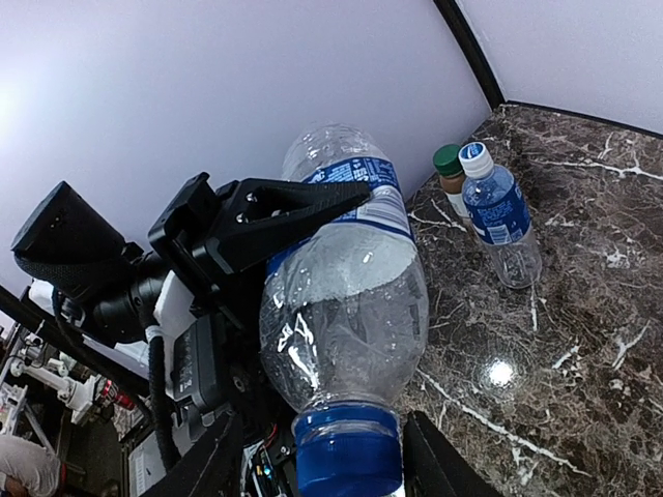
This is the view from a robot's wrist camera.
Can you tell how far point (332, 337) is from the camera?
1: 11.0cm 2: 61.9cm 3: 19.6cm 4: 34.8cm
1
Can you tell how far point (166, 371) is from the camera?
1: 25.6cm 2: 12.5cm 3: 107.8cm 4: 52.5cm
2
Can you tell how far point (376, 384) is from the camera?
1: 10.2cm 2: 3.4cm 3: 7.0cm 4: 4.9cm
1
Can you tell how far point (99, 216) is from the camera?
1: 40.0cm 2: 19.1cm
2
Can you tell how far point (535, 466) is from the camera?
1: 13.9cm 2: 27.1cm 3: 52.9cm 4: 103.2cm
2
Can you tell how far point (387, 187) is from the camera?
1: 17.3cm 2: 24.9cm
1
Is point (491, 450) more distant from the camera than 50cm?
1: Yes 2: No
2
